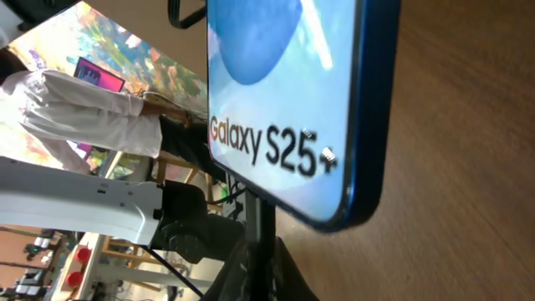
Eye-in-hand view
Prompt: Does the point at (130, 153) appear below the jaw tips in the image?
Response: No.

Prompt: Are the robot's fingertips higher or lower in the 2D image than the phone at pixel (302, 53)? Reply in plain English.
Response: The robot's fingertips are lower in the 2D image.

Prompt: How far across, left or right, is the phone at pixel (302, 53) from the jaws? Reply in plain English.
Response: 0.8 centimetres to the right, roughly.

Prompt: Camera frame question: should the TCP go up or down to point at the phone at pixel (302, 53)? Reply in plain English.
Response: Up.

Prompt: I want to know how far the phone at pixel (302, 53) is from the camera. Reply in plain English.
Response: Depth: 5.4 centimetres.

